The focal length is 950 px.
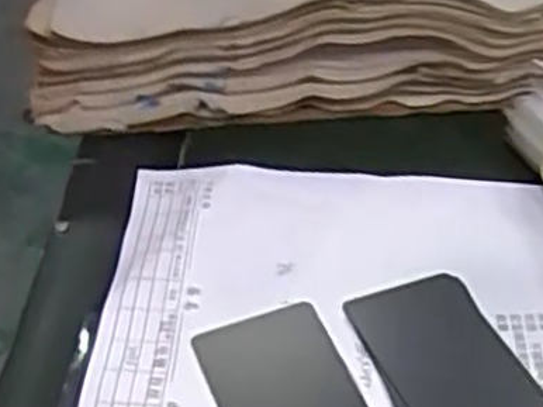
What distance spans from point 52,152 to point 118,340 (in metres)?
1.338

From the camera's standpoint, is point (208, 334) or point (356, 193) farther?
point (356, 193)

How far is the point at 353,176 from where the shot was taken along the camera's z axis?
483 millimetres

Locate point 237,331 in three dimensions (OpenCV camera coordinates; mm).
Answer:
(-14, 54, 416)

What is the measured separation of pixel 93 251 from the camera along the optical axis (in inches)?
18.83

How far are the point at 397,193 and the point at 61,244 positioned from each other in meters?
0.167

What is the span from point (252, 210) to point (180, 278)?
56 mm

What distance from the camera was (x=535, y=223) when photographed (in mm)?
466

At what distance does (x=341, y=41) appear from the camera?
0.498m

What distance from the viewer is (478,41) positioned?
50.6 centimetres

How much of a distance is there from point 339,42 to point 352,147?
0.062 m

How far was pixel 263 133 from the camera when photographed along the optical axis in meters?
0.523

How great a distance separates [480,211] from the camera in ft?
1.560

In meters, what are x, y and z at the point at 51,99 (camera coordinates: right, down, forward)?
(-0.112, -0.054, 0.503)

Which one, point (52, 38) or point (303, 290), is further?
point (52, 38)

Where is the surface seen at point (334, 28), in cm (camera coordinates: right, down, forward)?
(3.2, -9.1, 49.2)

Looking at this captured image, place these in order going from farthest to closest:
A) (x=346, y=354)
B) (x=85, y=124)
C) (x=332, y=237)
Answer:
1. (x=85, y=124)
2. (x=332, y=237)
3. (x=346, y=354)

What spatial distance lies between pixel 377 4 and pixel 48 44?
0.545 feet

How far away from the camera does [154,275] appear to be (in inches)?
17.16

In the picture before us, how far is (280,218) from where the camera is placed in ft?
1.529

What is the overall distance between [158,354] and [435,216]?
0.506 ft

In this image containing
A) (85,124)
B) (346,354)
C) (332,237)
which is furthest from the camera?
(85,124)

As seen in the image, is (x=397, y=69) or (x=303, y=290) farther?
(x=397, y=69)
